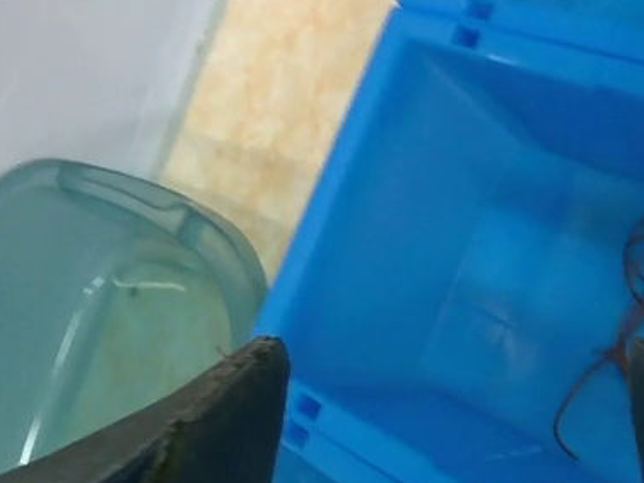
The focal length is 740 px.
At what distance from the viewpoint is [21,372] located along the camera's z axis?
49.2 cm

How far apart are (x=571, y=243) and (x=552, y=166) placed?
39mm

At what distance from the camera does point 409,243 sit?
31.6 cm

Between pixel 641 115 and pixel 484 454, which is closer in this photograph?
pixel 641 115

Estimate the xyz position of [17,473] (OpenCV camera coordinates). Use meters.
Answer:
(-0.033, 0.025, 0.086)

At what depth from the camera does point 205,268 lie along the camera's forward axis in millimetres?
357

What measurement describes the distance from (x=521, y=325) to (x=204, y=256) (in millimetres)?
150

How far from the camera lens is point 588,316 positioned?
315 millimetres

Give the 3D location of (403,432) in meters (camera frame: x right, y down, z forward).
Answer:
(0.029, 0.066, 0.253)

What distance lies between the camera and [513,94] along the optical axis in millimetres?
274

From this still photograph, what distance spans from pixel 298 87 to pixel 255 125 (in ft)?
0.119

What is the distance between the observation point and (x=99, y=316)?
0.501 meters

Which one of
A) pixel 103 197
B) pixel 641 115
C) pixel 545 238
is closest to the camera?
pixel 641 115

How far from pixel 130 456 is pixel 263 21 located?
0.424m

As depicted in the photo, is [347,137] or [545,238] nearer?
[347,137]

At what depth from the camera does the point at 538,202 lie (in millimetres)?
340

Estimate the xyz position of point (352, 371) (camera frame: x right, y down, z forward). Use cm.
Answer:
(1.3, 5.3, 30.3)

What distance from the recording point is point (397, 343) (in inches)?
13.00

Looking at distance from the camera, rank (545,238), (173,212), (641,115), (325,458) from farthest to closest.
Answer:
(173,212) > (545,238) > (325,458) > (641,115)

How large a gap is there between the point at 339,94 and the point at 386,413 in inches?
8.78

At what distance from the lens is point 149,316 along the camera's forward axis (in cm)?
48.2

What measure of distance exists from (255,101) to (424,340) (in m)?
0.202
